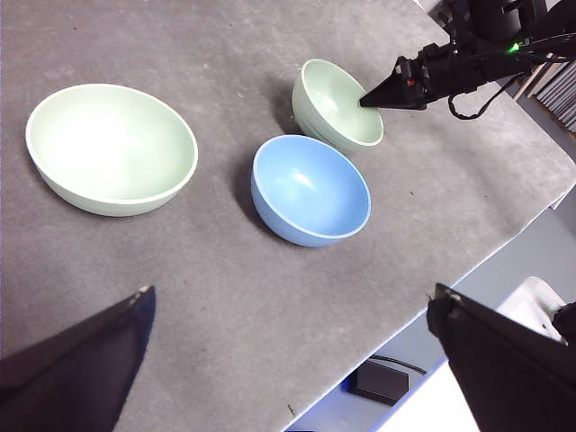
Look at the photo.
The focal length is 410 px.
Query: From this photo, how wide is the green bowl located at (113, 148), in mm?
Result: around 138 millimeters
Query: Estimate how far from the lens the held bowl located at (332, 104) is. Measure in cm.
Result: around 60.0 centimeters
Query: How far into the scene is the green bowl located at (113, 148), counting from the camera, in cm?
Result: around 40.8 centimeters
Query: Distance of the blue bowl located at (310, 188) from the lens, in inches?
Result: around 19.3 inches
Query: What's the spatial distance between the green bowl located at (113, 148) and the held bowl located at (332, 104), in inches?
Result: around 12.5 inches
